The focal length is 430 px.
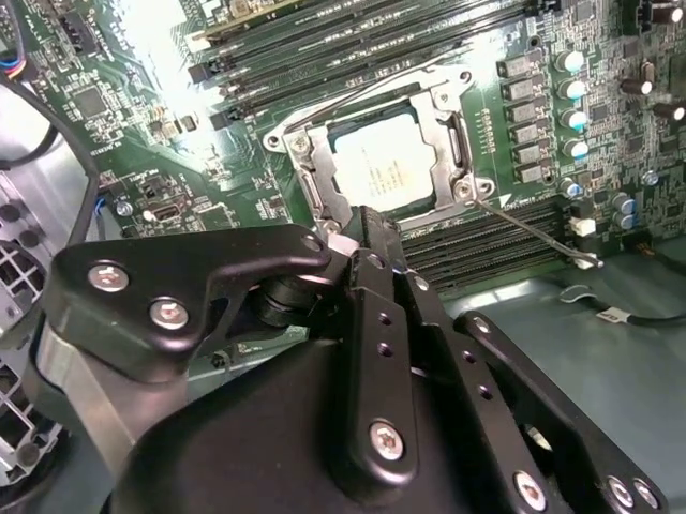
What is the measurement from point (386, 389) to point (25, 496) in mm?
245

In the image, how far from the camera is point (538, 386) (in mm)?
101

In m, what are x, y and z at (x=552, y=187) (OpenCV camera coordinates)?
(0.111, -0.035, 0.221)

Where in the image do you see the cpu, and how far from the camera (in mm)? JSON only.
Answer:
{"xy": [383, 168], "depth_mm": 207}

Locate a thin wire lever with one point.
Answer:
(531, 229)

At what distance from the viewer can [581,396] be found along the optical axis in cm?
17.7

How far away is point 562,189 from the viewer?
0.219m

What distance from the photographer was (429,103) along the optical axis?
19.4 centimetres

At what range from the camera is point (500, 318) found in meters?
0.235

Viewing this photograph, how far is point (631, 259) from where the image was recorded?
234 millimetres

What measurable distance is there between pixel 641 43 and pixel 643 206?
0.084m

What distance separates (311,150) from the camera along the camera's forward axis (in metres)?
0.206

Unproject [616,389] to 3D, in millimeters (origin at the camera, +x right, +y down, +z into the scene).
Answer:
(115, 56, 175)

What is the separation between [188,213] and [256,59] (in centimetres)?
8.8

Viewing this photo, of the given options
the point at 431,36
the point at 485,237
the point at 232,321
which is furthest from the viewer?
the point at 485,237

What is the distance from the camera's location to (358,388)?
2.75 inches

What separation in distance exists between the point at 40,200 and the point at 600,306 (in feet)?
1.012

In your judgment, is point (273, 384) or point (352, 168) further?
point (352, 168)

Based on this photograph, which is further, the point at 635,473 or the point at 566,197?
the point at 566,197
